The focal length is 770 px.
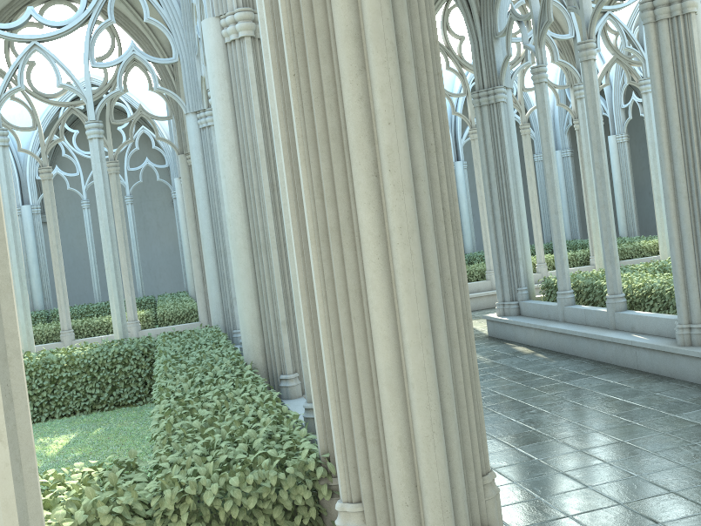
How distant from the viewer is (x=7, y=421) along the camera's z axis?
9.87 feet

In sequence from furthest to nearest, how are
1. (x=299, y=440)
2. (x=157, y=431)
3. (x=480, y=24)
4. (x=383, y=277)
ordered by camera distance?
(x=480, y=24) → (x=157, y=431) → (x=299, y=440) → (x=383, y=277)

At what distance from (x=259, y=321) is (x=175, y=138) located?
46.9ft

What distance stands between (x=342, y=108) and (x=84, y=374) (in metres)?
8.02

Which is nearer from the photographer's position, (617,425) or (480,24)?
(617,425)

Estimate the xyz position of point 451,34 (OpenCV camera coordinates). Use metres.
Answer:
(2.30, -5.20, 17.49)

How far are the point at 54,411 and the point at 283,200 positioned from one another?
607 centimetres

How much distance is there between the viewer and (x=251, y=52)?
6.81m

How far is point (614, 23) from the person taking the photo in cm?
1316

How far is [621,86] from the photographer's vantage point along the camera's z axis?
75.9 ft

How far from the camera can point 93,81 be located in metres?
23.6

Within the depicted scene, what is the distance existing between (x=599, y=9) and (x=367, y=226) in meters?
7.63

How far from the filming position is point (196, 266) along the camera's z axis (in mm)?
15968

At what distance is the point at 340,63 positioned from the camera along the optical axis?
10.5 ft

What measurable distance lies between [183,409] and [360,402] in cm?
251

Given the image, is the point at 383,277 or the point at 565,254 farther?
the point at 565,254

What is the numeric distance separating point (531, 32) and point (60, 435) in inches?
371

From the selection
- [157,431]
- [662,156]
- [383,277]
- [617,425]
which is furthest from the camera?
[662,156]

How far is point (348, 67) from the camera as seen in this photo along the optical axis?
3.19 meters

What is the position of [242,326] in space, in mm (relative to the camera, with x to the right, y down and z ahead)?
(-986, 576, 7076)

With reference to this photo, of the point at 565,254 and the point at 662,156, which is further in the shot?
the point at 565,254

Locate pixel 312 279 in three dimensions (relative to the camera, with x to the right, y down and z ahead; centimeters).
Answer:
(-19, 8, 374)

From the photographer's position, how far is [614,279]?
986 centimetres
